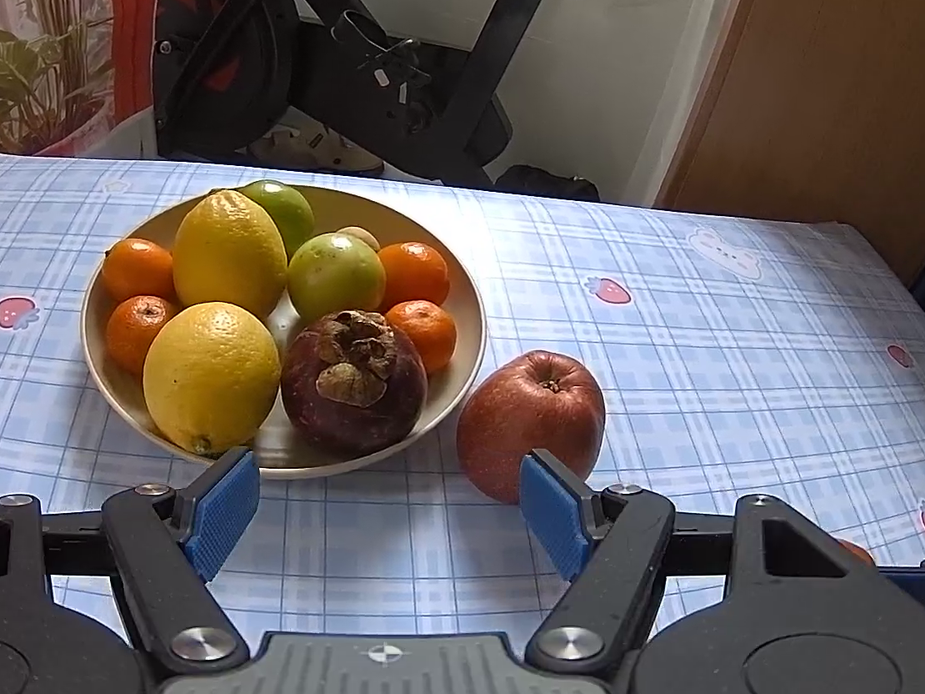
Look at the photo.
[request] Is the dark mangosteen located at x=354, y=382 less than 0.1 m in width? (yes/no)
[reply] yes
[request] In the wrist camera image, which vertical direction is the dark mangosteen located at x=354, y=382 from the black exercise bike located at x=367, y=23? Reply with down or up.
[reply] down
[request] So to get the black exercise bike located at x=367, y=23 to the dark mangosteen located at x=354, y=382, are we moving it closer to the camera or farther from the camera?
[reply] closer
